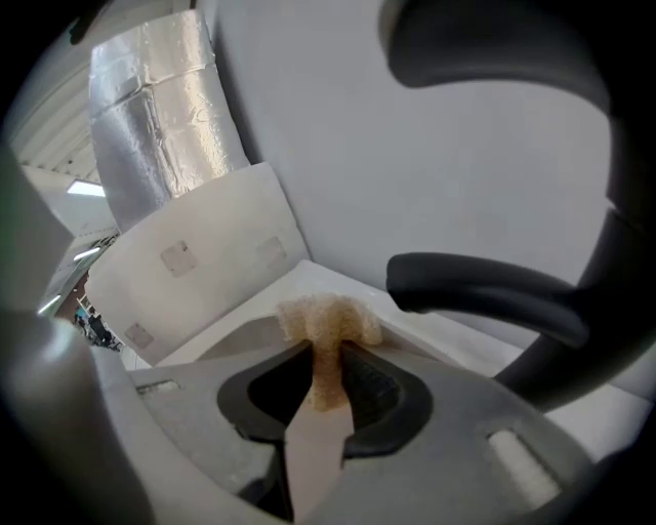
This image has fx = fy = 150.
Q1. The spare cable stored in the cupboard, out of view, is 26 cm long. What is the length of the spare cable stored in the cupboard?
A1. 26 cm

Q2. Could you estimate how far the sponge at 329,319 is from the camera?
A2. Approximately 4.2 inches.

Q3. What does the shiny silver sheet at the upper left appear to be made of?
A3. It appears to be made of metallic foil.

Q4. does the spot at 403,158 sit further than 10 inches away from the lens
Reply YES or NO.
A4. NO

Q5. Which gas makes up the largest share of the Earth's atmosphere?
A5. Nitrogen

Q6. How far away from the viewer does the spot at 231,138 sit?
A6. Roughly 10.7 inches from the viewpoint.

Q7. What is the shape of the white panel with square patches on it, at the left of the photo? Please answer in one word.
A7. Rectangular

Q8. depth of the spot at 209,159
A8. 10.3 inches.

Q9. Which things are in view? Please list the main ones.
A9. Gripper jaws, a tan porous piece, a silver sheet, a white panel, a grey wall and ceiling lights

